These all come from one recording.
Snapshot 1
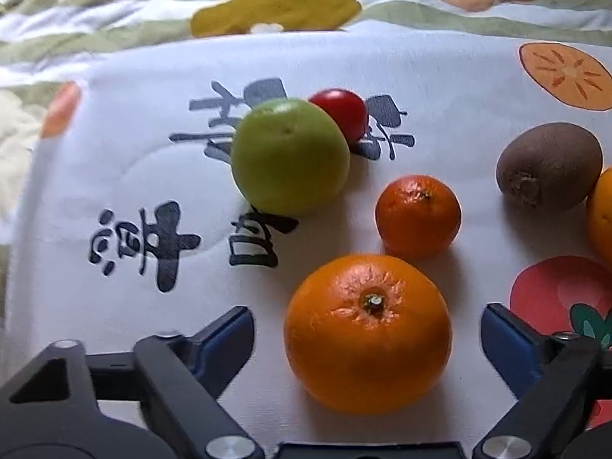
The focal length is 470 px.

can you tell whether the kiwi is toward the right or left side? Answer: right
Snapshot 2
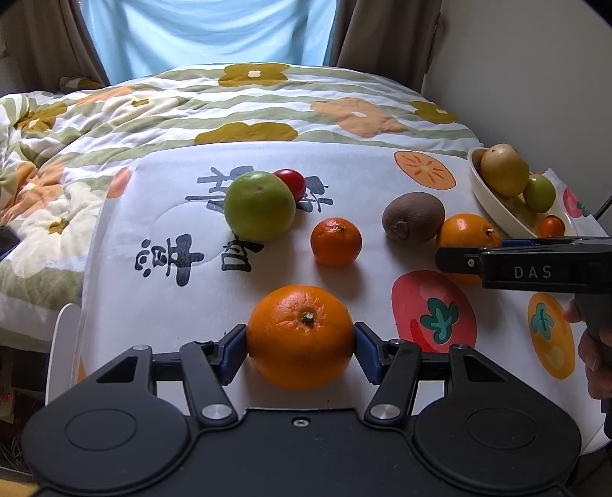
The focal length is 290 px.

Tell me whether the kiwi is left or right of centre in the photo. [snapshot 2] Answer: right
